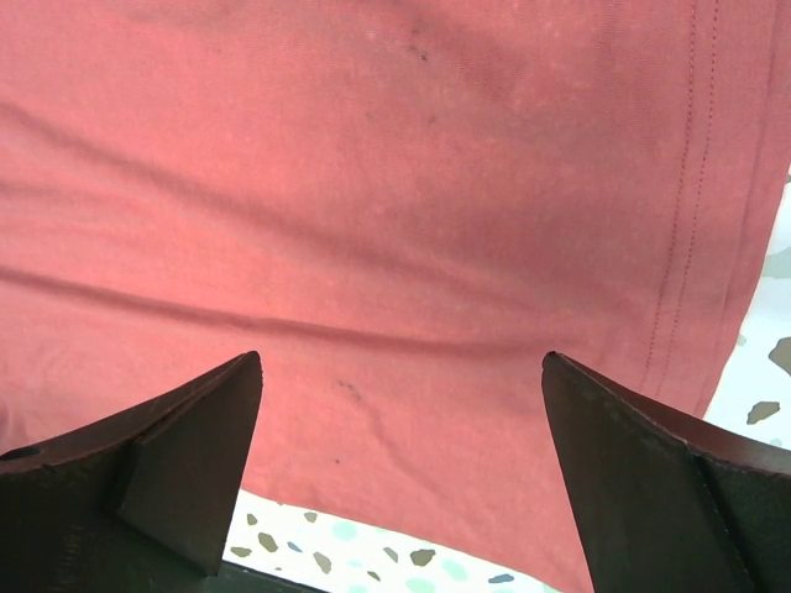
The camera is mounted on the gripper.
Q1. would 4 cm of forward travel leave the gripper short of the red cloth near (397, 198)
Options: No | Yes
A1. Yes

